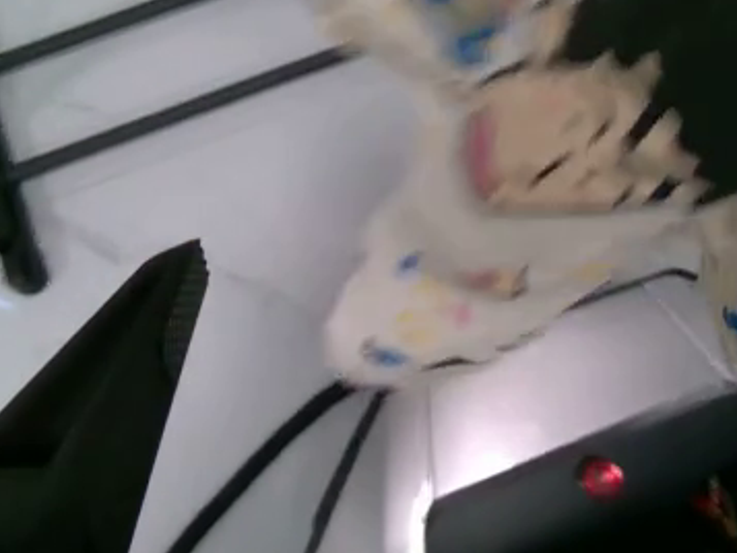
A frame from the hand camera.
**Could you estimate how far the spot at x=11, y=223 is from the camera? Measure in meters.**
0.76 m.

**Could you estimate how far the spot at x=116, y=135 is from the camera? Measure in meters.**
0.81 m.

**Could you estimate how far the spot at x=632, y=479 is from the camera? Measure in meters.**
0.47 m.

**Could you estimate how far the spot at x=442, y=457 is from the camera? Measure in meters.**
0.48 m.

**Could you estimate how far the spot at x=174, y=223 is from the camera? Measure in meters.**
0.79 m.

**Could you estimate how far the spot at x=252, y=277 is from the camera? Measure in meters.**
0.77 m.

